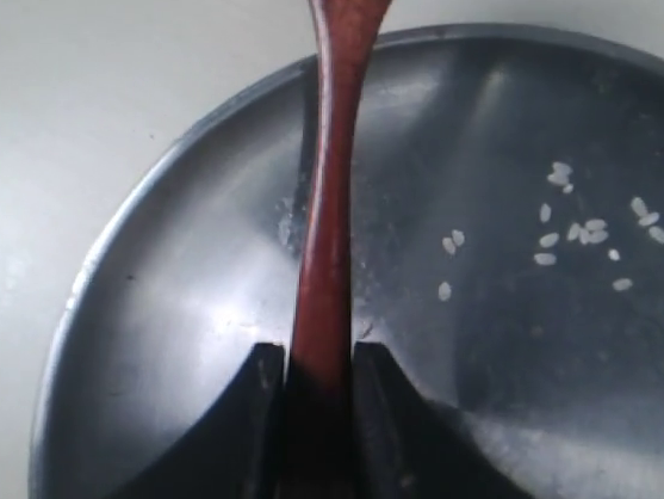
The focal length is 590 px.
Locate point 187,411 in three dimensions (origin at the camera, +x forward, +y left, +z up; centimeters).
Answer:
(14.5, 3.5, -3.9)

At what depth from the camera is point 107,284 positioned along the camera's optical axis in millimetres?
147

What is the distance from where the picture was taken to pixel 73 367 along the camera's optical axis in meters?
0.142

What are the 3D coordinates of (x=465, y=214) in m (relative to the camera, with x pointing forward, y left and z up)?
(0.157, -0.036, 0.009)

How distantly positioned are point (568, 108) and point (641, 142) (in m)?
0.020

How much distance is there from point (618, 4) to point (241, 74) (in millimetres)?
116

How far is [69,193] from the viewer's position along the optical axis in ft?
0.582

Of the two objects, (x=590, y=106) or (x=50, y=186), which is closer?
(x=590, y=106)

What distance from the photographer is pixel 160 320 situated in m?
0.150

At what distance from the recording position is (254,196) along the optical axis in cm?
15.7

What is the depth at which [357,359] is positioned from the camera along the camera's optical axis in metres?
0.108

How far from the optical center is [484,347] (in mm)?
147

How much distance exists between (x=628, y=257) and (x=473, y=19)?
8.4cm

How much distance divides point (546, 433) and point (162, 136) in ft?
0.440

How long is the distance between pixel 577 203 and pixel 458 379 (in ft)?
0.180

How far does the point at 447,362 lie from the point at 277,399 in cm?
6.4

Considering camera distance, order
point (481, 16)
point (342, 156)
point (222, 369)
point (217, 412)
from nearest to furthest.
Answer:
point (217, 412) → point (342, 156) → point (222, 369) → point (481, 16)

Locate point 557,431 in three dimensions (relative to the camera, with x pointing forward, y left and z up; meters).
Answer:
(0.140, -0.052, -0.042)

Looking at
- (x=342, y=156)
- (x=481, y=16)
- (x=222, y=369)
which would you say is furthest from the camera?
(x=481, y=16)

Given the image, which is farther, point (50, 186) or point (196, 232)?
point (50, 186)

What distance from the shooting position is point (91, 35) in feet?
0.645

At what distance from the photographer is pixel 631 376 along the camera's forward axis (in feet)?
0.462
